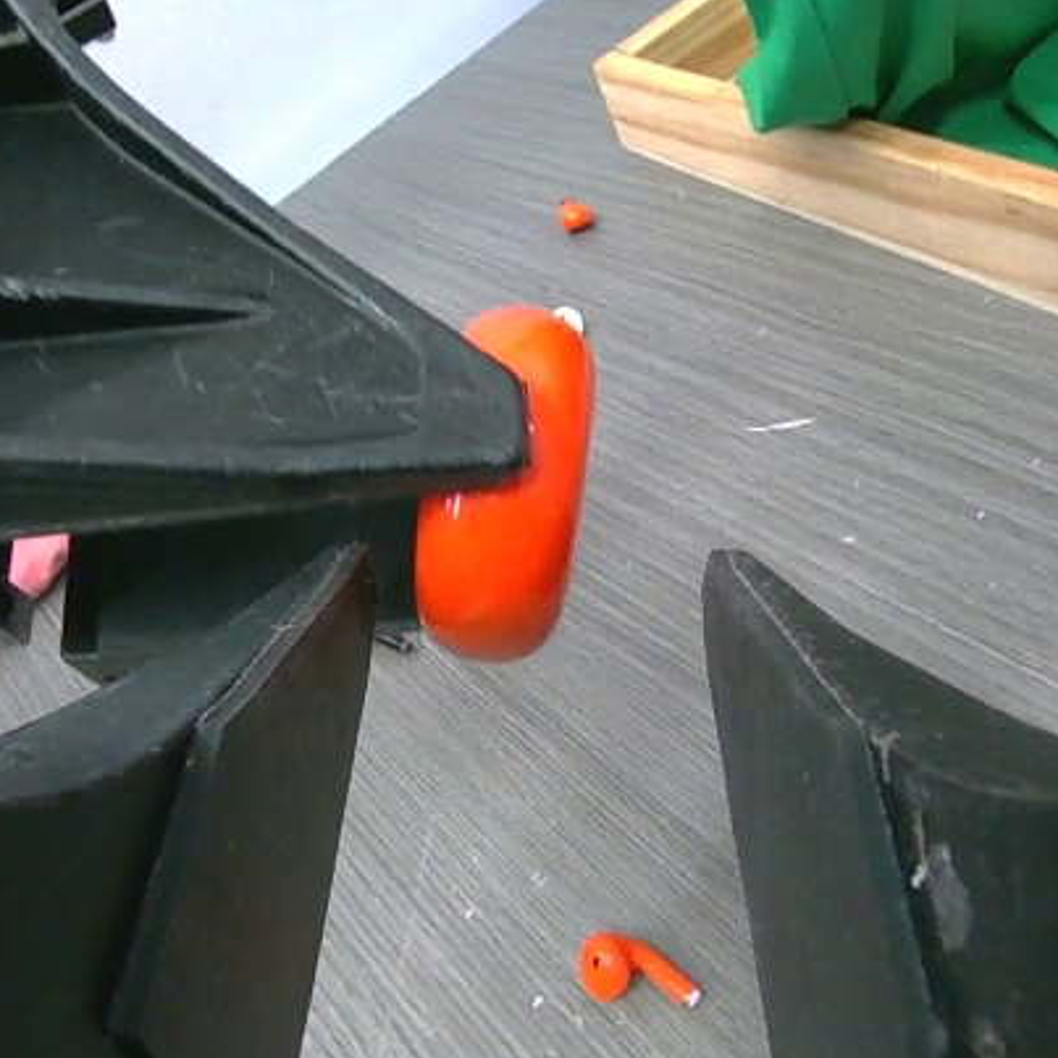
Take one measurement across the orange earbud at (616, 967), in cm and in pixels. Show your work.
Real size ≈ 2.8 cm
Edges: (580, 965), (683, 972)
Size in pixels = √((683 - 580)² + (972 - 965)²) = 103 px
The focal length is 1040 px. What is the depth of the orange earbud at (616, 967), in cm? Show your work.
Distance = focal length · real size / size in pixels = 1040 · 2.8 / 103 = 28.3 cm
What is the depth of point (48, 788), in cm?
6.4
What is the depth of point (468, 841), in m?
0.320
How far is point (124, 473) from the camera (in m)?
0.111
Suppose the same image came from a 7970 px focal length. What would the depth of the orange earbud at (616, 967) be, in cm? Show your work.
Distance = focal length · real size / size in pixels = 7970 · 2.8 / 103 = 216.7 cm
